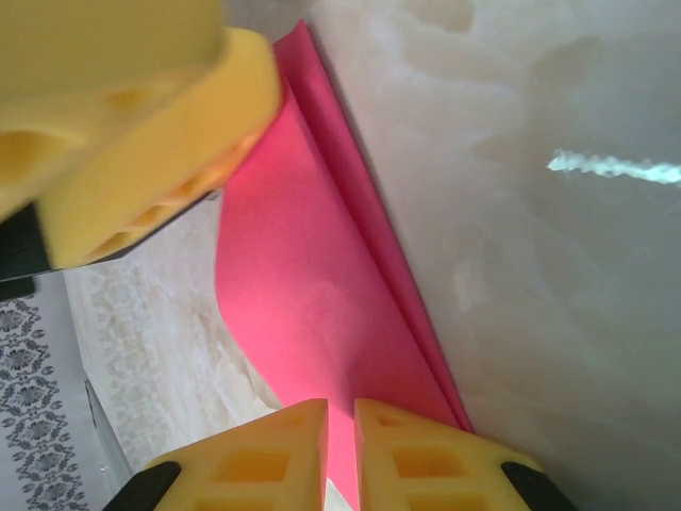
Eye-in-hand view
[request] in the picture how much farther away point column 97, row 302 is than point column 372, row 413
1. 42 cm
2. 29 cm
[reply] 2.
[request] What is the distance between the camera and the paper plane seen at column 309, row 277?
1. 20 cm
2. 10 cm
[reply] 2.
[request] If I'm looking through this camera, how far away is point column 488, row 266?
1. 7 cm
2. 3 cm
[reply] 1.
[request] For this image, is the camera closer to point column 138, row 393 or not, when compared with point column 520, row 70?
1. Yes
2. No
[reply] 2.
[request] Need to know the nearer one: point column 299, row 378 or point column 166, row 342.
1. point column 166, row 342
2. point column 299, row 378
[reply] 2.
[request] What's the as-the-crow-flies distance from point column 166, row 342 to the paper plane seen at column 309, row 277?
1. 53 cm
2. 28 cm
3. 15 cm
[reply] 3.
